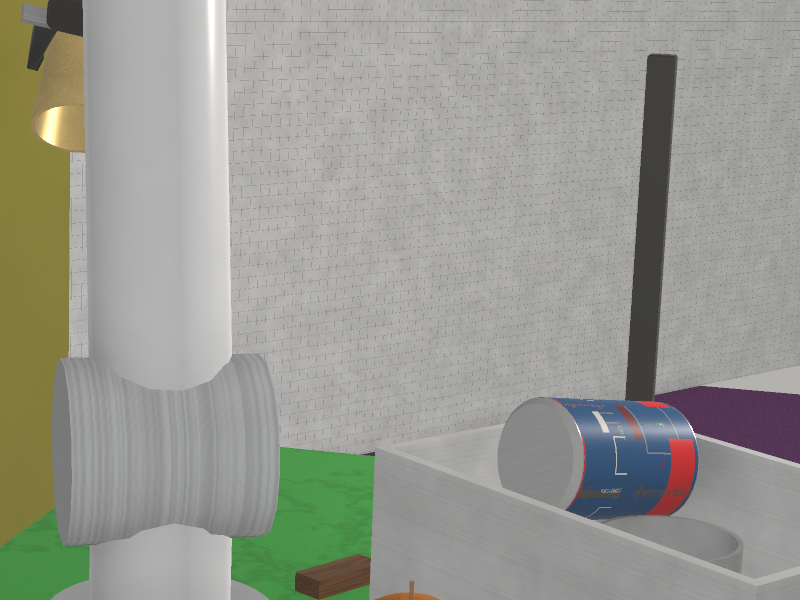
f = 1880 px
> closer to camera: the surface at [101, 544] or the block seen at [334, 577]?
The surface at [101, 544].
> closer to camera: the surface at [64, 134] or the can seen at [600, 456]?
The can seen at [600, 456].
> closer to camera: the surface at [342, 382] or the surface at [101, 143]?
The surface at [101, 143].
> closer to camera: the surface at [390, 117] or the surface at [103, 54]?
The surface at [103, 54].
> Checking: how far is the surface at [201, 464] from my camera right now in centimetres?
104.2 cm.
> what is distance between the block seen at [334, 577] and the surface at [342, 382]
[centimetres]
354.0 cm.
